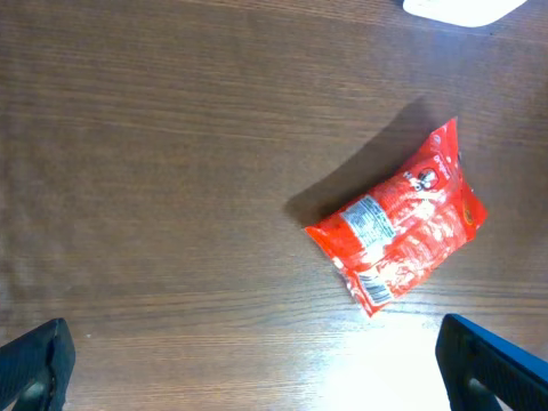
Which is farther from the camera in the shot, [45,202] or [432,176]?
[432,176]

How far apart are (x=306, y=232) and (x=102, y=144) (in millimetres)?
183

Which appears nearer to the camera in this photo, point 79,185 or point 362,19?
point 79,185

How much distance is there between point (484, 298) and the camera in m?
0.39

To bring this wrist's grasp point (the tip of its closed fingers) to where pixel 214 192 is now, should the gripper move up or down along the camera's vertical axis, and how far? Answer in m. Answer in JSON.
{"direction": "up", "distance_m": 0.045}

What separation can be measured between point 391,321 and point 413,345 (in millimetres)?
39

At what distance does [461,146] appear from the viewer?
0.37 m

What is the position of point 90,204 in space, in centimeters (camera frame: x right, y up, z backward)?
(-15.0, 0.0, -29.7)

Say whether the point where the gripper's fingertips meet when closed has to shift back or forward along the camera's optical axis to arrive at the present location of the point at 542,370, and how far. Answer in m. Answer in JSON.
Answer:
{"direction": "back", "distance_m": 0.026}

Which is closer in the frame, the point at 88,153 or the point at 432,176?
the point at 88,153

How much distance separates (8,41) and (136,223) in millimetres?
167

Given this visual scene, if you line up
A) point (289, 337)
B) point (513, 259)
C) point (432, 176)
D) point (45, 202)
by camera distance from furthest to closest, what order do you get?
point (513, 259), point (289, 337), point (432, 176), point (45, 202)

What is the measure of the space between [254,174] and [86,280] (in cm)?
16.8

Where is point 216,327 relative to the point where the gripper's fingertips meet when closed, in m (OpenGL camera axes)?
(-0.047, -0.076, -0.237)

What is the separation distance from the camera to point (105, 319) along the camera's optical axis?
310mm

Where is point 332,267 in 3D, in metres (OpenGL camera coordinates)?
(0.055, -0.058, -0.351)

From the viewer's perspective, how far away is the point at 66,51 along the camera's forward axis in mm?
280

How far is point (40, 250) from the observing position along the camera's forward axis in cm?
29.2

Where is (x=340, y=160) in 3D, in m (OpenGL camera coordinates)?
(0.060, 0.041, -0.340)

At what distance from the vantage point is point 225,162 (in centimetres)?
31.7

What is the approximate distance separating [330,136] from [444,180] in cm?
10.4

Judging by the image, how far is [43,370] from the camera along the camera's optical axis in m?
0.08

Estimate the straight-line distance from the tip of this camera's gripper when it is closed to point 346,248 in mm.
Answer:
226

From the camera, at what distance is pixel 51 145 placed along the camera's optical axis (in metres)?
0.28

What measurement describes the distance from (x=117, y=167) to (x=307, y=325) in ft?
0.73

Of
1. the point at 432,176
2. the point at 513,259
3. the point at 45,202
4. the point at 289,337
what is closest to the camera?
the point at 45,202

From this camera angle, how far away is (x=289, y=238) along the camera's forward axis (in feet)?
1.11
